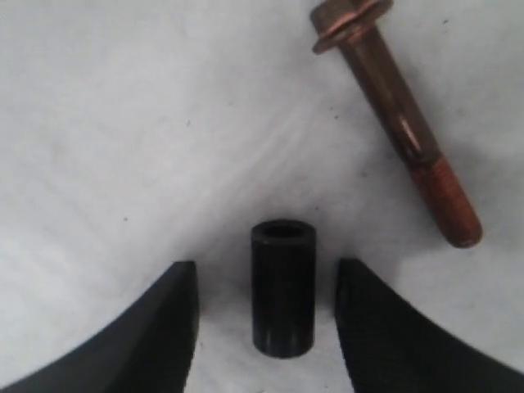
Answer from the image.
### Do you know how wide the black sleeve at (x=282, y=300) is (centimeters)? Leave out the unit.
1.7

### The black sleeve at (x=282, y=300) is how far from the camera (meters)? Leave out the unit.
0.106

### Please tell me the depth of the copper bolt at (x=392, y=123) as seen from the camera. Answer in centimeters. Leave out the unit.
10.5

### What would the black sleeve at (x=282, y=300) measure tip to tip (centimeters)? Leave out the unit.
3.8

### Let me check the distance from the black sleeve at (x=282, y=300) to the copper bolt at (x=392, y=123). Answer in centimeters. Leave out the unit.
5.4

